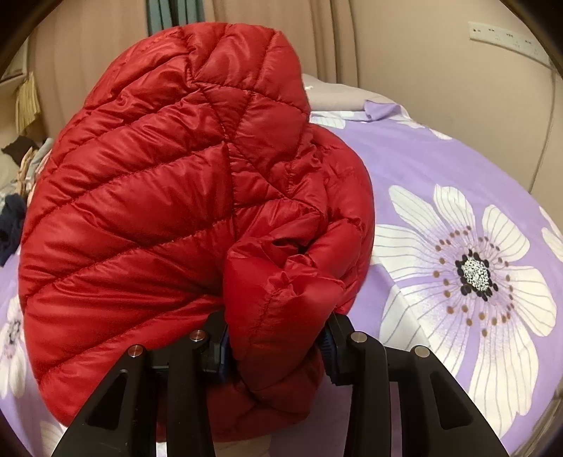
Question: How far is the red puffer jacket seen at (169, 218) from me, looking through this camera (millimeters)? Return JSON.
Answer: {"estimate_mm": 84}

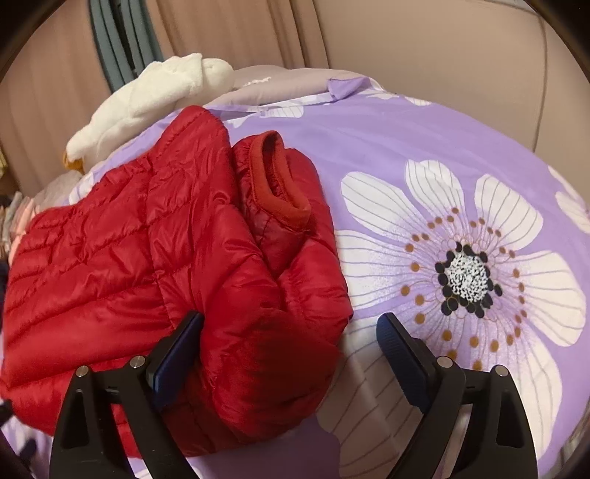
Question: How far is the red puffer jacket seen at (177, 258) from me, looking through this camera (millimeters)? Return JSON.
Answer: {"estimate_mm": 110}

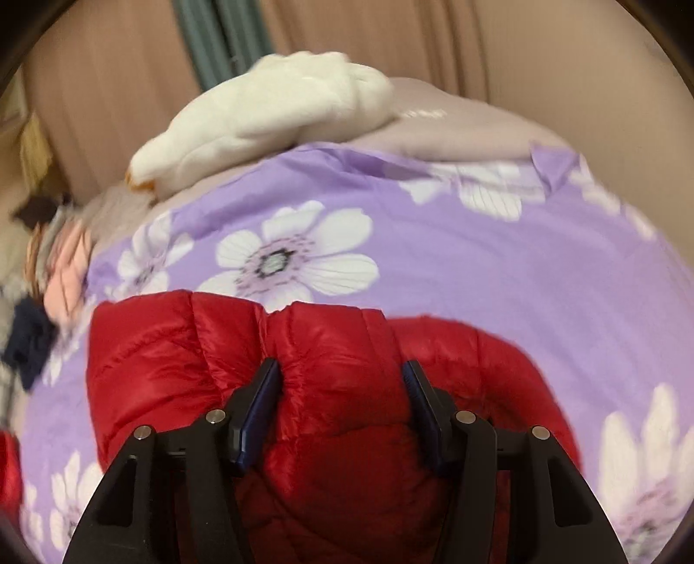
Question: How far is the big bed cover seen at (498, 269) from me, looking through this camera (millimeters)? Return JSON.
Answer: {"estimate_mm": 202}

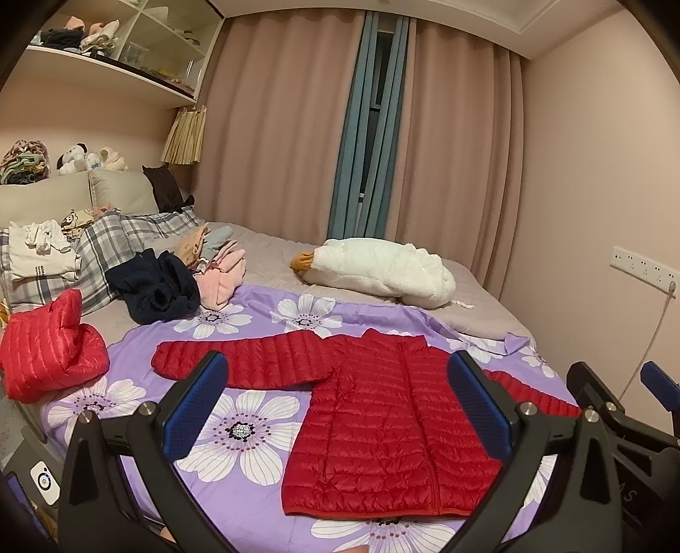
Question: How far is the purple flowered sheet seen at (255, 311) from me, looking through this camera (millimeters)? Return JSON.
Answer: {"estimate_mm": 810}

